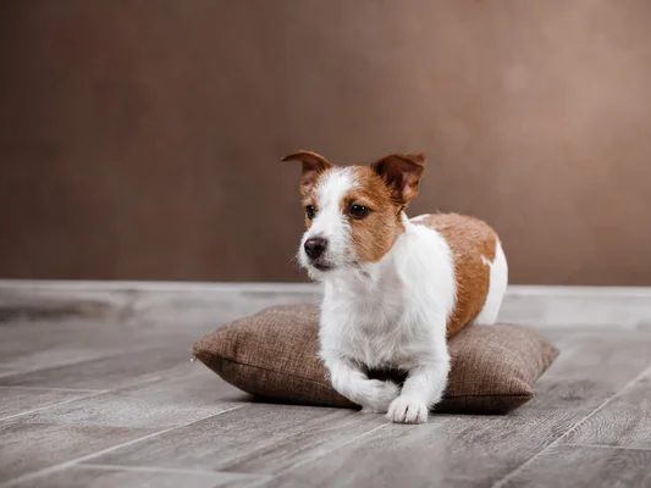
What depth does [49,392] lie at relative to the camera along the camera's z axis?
2.71 meters

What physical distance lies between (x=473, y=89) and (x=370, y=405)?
2.06m

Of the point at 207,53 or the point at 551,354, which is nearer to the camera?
the point at 551,354

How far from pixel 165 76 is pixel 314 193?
2261 millimetres

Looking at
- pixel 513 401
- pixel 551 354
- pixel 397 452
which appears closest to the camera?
pixel 397 452

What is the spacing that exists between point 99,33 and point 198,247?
1031 mm

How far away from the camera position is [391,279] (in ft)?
7.77

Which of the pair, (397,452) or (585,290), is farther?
(585,290)

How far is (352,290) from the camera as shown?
2.39 m

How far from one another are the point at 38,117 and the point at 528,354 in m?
2.78

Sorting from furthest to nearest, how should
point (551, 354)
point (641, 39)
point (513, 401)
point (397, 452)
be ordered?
point (641, 39), point (551, 354), point (513, 401), point (397, 452)

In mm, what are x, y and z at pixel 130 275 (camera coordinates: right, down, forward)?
(-852, 136, 4452)

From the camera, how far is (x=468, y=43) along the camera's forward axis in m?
4.08

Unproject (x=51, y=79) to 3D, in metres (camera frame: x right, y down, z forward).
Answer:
(-1.21, -0.73, 4.51)

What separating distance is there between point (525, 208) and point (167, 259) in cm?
153

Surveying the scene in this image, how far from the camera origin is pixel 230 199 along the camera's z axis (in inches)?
171

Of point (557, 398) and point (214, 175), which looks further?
point (214, 175)

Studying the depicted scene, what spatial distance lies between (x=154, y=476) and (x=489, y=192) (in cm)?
259

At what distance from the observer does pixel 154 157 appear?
4.41 m

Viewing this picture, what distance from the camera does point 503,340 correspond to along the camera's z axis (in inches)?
101

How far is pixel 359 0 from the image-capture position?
417cm

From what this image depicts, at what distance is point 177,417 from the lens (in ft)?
7.64

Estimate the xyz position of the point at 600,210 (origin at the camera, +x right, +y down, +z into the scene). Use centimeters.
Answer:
(108, -13, 402)
